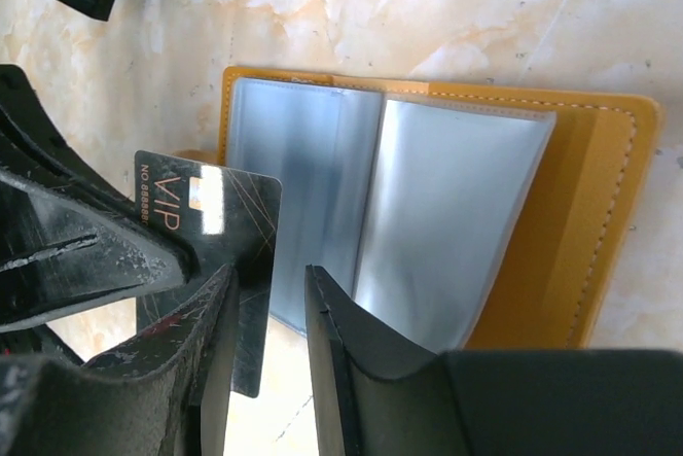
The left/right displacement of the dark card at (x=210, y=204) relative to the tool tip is 2.1 cm left.
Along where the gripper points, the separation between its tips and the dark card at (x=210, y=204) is 1.6 cm.
